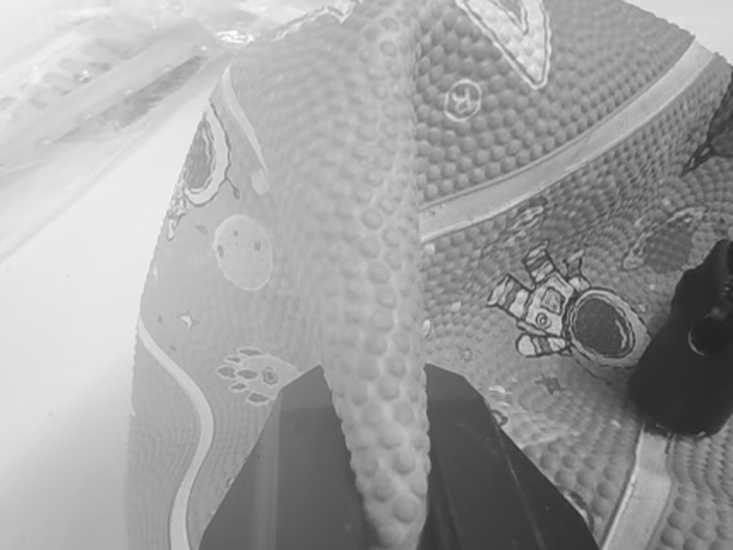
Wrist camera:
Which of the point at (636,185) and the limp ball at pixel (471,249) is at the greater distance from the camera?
The point at (636,185) is more distant.
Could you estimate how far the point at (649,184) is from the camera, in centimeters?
Looks like 13.7 centimetres.
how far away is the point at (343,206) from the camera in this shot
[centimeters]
About 7.0 centimetres.
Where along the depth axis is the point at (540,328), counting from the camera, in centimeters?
I'd say 12.8 centimetres.
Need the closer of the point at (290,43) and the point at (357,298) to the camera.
The point at (357,298) is the nearer one.
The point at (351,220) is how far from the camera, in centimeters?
7.0 centimetres, roughly.
